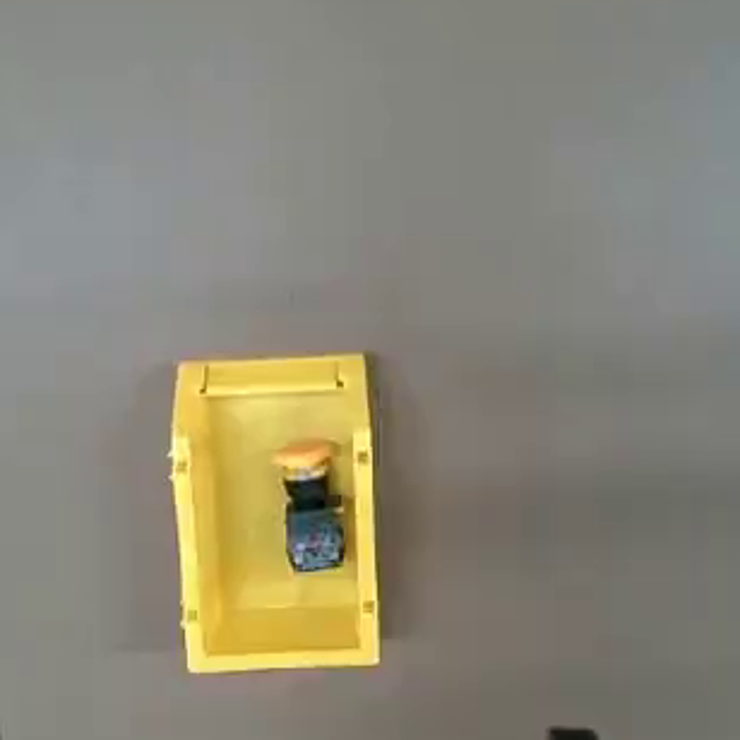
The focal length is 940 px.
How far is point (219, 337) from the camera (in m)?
0.591
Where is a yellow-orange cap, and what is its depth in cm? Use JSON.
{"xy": [303, 455], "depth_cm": 58.7}
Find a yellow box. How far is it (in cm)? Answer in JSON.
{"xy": [195, 536], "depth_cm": 54.7}
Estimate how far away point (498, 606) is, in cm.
62.2
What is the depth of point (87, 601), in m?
0.619
